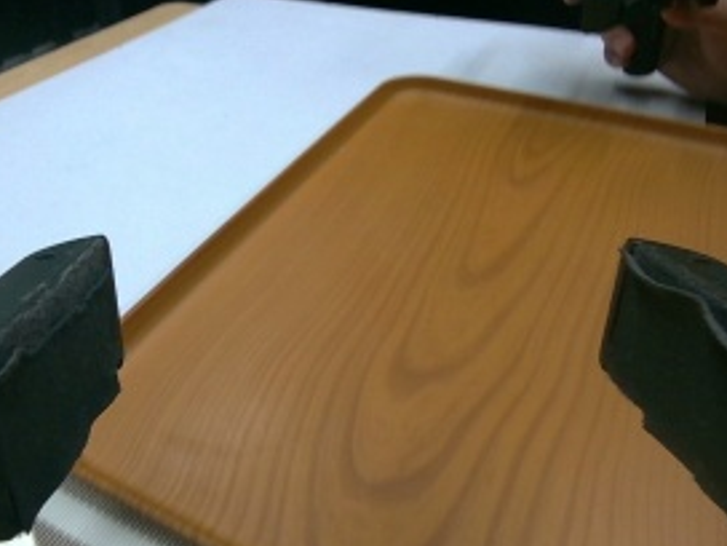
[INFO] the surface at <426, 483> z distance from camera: 20.1 centimetres
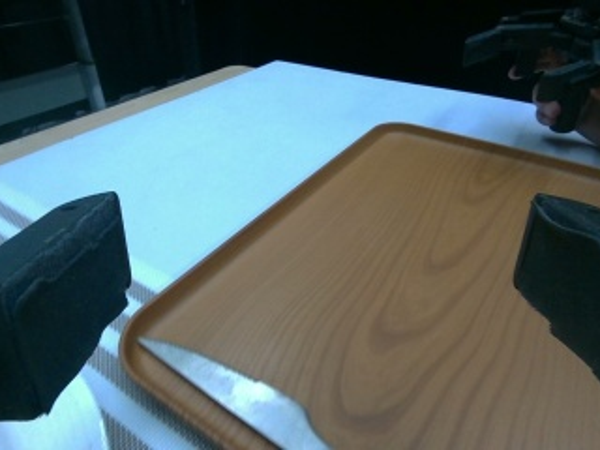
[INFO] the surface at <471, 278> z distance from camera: 26.7 centimetres
